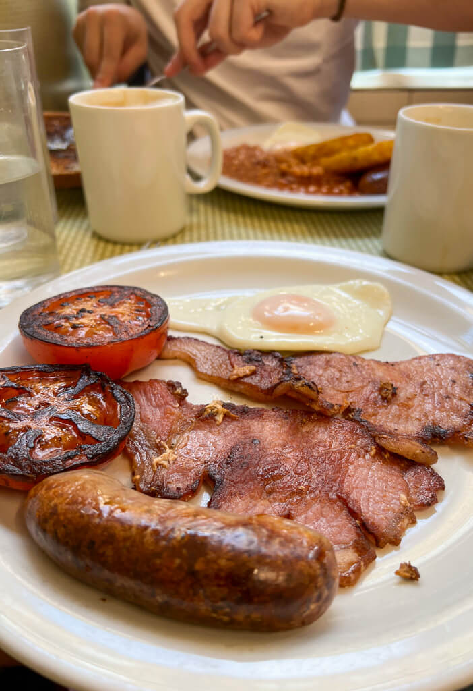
For the white ceramic mug near x=138, y=160 and the grilled sausage near x=183, y=555, whose distance to the camera is larger? Answer in a sentence.
I think the white ceramic mug.
Which is at a greater distance from the camera, the fried egg near x=290, y=316 or the spot at pixel x=290, y=426? Answer in a sentence.
The fried egg near x=290, y=316 is further away.
Does the grilled tomato half near x=97, y=328 sit beyond the 600 mm mark from the camera? (yes/no)
no
